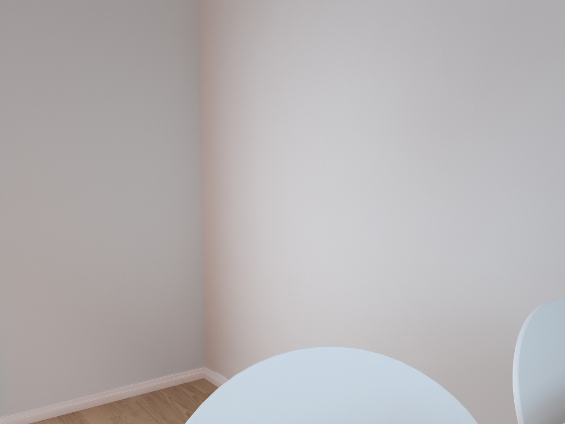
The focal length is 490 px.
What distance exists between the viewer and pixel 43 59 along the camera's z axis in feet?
7.63

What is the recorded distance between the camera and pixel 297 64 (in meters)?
2.05

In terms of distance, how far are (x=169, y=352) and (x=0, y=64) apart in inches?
66.0

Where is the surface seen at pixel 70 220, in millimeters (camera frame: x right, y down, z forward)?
(-972, 69, 2406)

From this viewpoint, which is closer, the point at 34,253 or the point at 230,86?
the point at 34,253

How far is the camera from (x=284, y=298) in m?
2.18

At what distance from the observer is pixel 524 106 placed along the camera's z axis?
4.19 feet

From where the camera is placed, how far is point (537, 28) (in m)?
1.24

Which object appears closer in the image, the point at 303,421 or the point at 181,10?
the point at 303,421

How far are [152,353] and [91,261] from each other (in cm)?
61

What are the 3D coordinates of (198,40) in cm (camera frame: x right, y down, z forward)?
(-39, -94, 277)

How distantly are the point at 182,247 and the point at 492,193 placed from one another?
1797 millimetres

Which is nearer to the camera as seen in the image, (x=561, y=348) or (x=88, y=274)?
(x=561, y=348)

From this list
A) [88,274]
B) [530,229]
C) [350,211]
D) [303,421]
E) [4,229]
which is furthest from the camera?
[88,274]

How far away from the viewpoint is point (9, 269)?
226cm

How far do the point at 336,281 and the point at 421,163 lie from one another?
23.4 inches

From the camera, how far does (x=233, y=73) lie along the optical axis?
2471 mm

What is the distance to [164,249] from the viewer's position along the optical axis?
106 inches

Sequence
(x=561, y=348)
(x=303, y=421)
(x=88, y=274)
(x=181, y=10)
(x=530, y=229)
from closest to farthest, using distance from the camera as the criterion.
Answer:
(x=303, y=421) → (x=561, y=348) → (x=530, y=229) → (x=88, y=274) → (x=181, y=10)

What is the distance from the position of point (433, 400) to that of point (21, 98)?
2.26 m

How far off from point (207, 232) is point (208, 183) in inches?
11.1

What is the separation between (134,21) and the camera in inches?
101

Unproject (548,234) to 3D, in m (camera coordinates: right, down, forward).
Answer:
(0.71, 0.07, 1.24)
